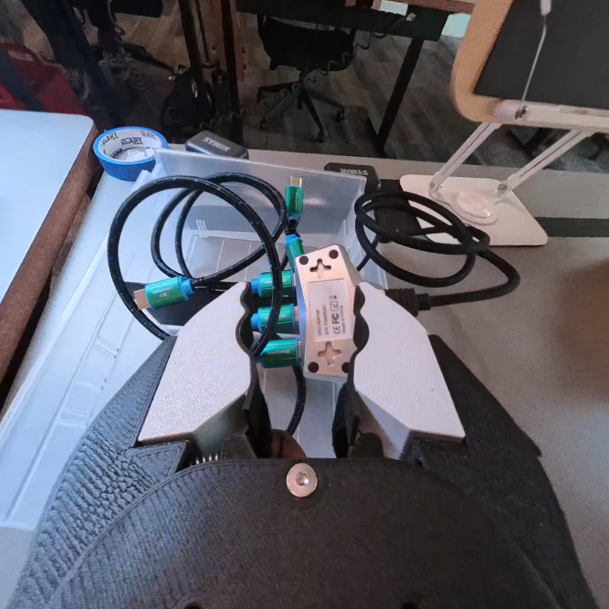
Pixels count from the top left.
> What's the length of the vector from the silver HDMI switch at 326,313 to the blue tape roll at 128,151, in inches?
16.8
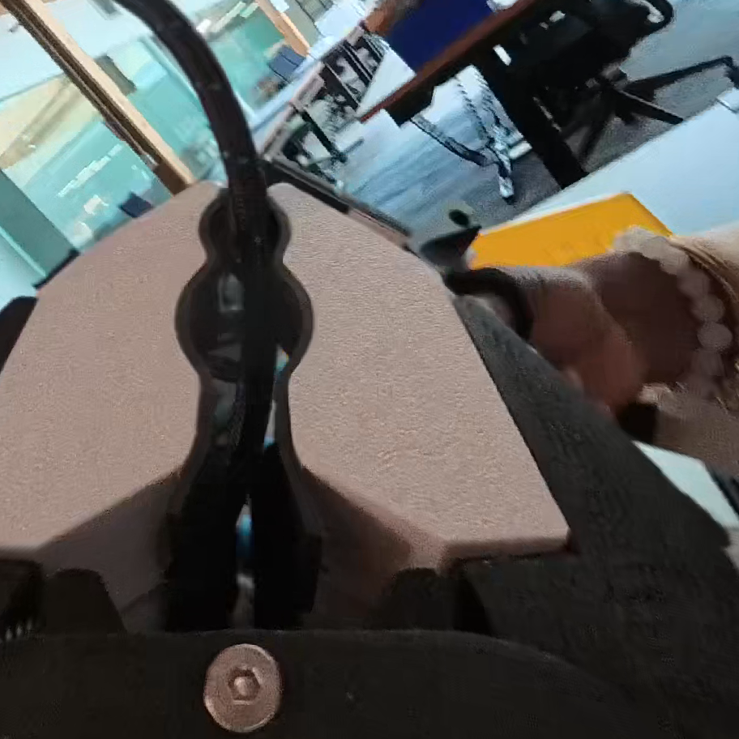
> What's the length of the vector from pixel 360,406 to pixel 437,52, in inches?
75.7
